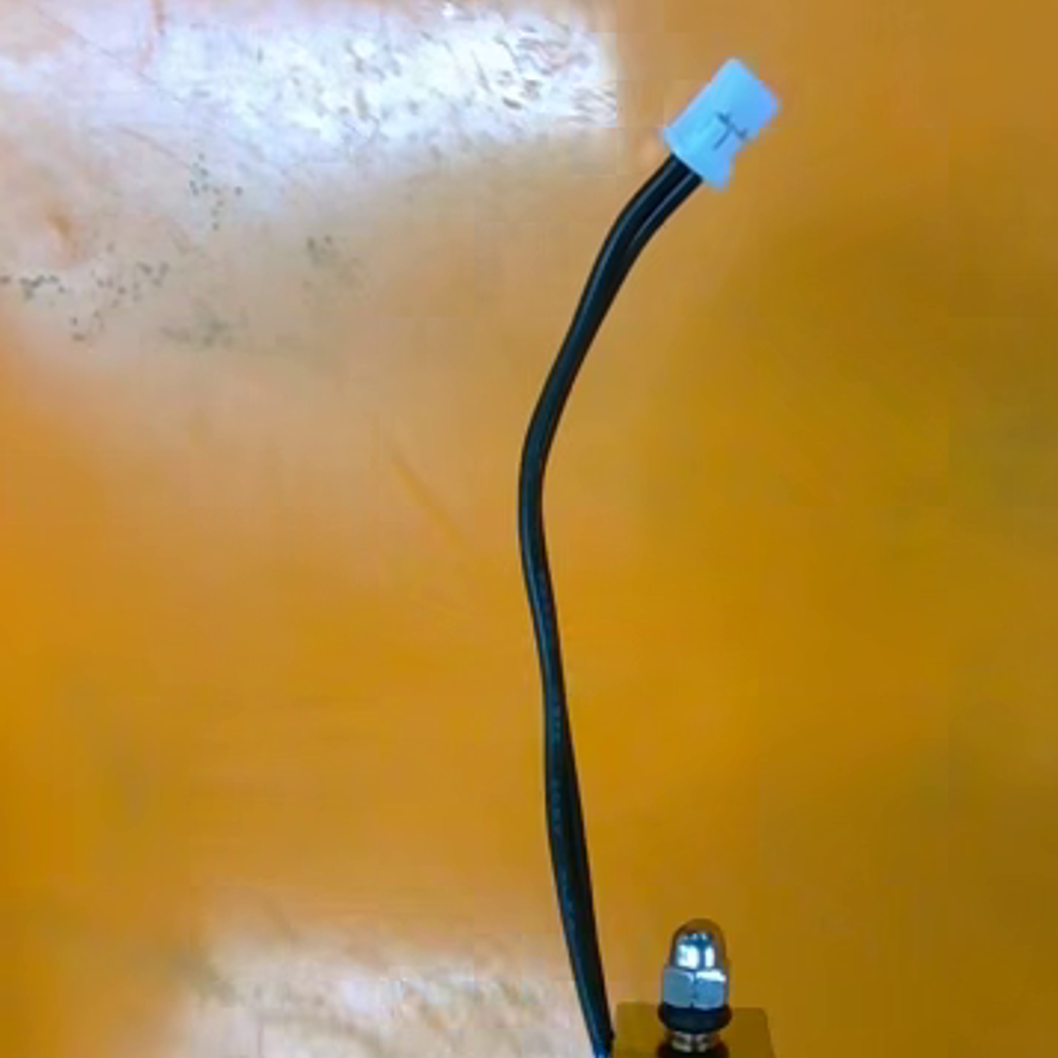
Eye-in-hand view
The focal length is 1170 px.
Operator: Let me know the depth of the white plug located at column 721, row 122. No need to be exact.
Robot: About 15 cm.
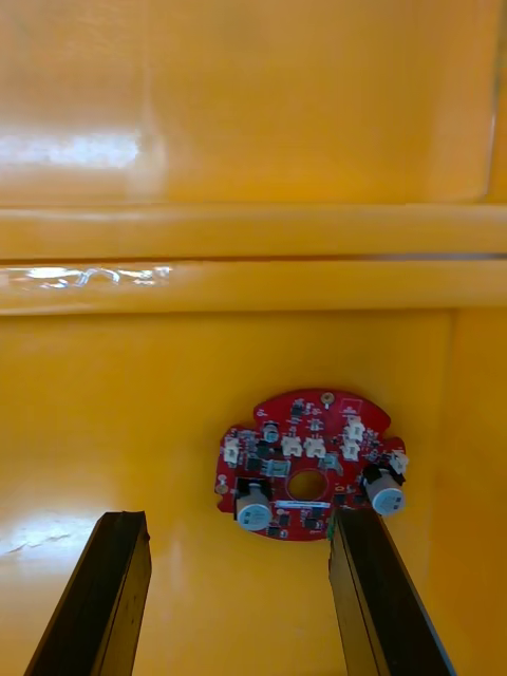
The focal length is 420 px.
Operator: Let me know the depth of the round red circuit board located at column 311, row 463. No need to be exact.
Robot: About 20 cm.
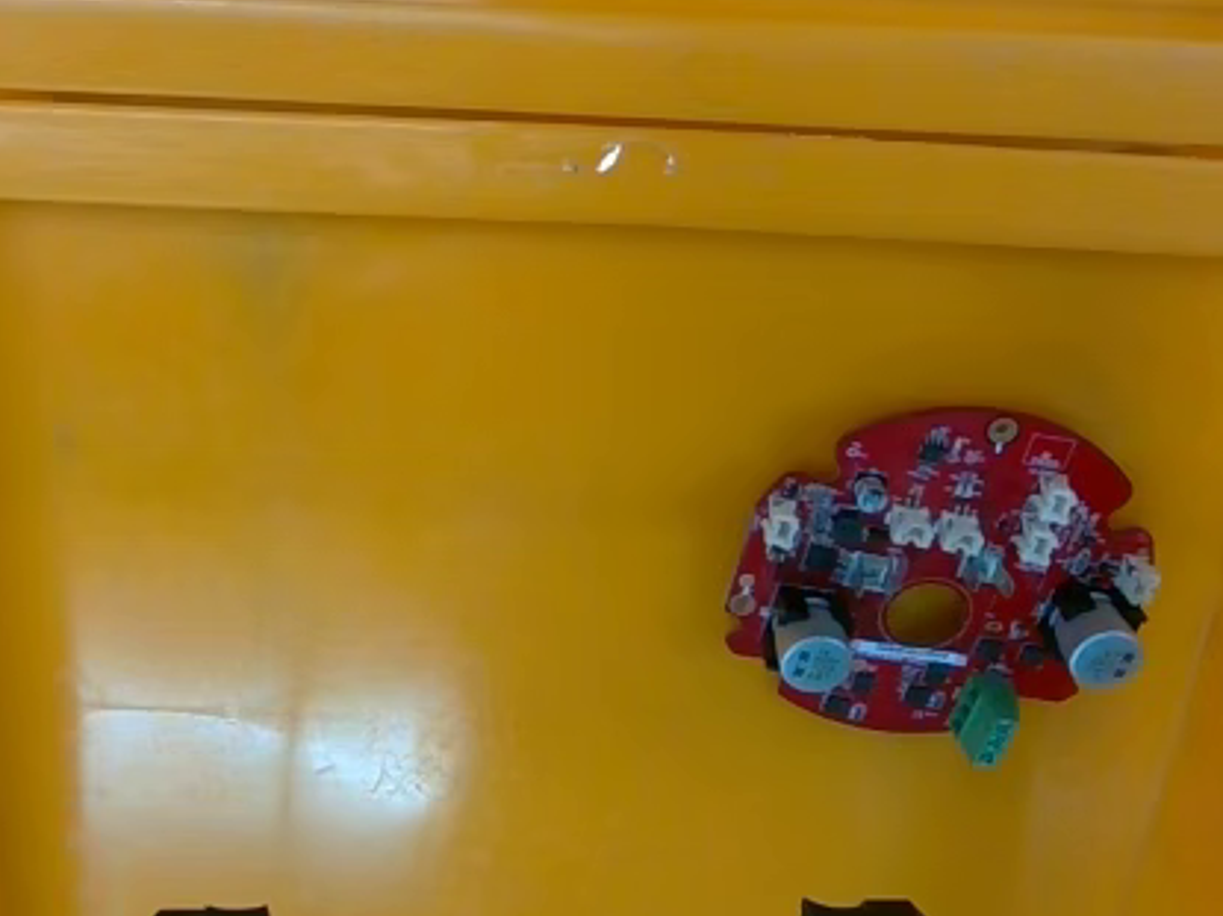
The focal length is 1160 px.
Operator: Let me know the depth of the board located at column 938, row 572. No need to be exact.
Robot: About 26 cm.
